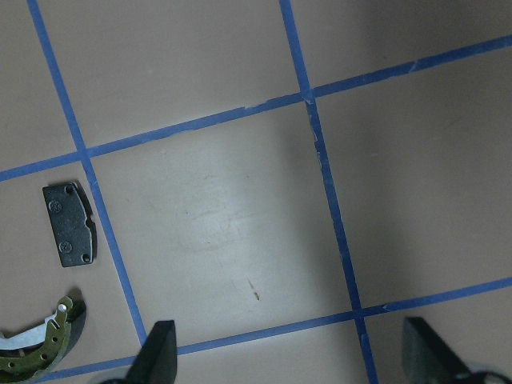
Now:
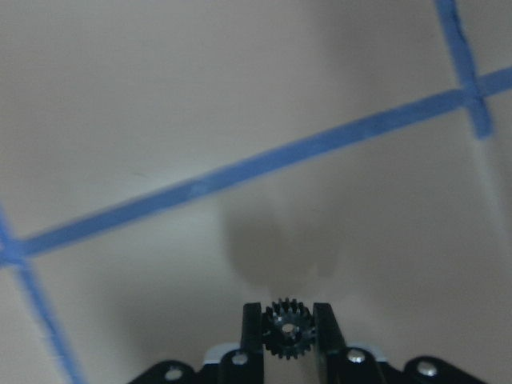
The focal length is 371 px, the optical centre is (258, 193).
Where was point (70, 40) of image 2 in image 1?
out of view
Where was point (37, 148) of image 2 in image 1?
[333, 40]
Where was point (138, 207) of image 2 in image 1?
[380, 75]
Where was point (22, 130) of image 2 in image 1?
[327, 30]
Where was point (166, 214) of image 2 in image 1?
[394, 80]
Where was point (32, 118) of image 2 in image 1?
[334, 24]
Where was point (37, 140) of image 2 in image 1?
[334, 36]
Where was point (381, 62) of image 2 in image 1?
out of view
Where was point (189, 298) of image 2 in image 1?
[399, 126]
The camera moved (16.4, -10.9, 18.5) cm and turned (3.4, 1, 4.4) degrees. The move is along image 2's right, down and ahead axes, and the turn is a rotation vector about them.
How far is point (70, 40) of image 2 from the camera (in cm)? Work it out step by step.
Match in image 1: out of view, so can't triangulate
Estimated depth ~ 17.4 cm
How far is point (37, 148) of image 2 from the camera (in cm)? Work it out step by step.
Match in image 1: (333, 40)
Lens distortion: small
Without the rotation = (333, 40) rotated by (-3.4, -1, -4.4) degrees = (314, 61)
Shift in x = 314 - 37 = 277 px
Pixels from centre = 314 - 258 = 56 px
Depth = (focal length * move right - pixels from centre * move ahead) / shift = (371 * 16.4 - 56 * 18.5) / 277 = (6084.4 - 1036) / 277 = 5048.4 / 277 = 18.2 cm
